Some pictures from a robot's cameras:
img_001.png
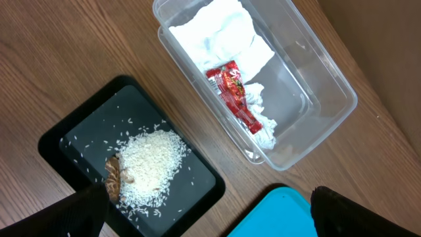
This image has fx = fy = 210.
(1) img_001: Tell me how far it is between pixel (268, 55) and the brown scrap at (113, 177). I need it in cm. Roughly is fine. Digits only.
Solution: 36
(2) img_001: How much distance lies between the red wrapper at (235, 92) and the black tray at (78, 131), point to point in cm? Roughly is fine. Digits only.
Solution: 28
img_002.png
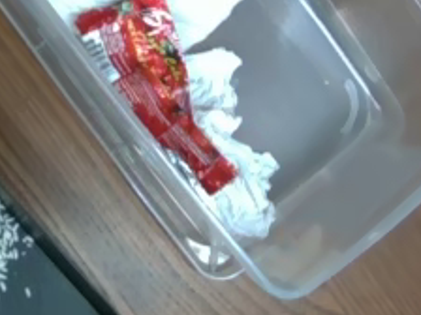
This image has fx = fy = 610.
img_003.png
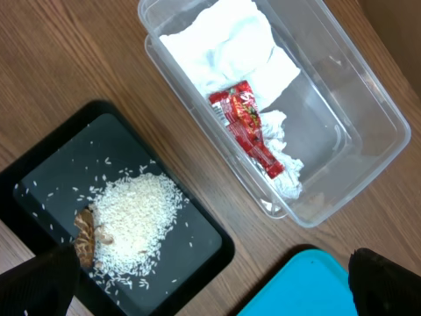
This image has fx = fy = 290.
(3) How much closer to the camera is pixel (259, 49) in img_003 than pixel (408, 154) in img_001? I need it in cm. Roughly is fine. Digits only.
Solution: 8
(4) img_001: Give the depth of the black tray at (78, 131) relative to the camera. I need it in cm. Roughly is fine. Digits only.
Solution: 37
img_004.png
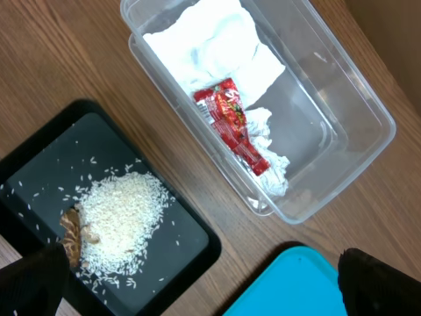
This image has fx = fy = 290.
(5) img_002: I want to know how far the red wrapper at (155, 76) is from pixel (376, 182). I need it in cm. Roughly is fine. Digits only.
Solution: 16
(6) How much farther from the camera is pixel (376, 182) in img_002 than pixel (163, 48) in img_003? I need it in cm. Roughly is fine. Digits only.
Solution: 8
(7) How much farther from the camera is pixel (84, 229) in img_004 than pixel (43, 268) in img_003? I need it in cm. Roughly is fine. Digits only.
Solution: 30
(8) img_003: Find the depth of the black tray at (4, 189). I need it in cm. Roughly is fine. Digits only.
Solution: 37
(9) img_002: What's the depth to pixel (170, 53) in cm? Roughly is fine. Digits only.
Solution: 38
